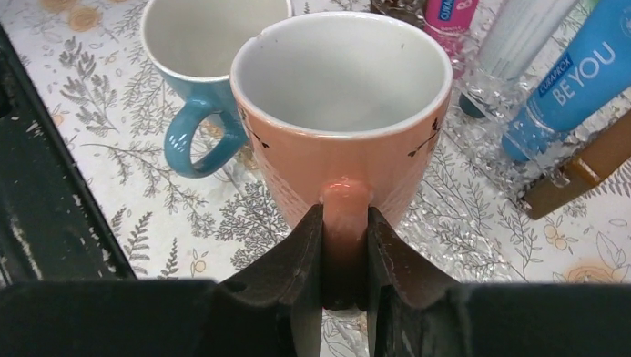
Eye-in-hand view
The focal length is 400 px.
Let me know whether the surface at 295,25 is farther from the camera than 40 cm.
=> no
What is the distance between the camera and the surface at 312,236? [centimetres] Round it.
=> The distance between the lens and the surface at 312,236 is 11 cm.
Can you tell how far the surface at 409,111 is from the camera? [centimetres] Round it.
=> The depth of the surface at 409,111 is 17 cm.
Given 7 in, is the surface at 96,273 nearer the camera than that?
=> no
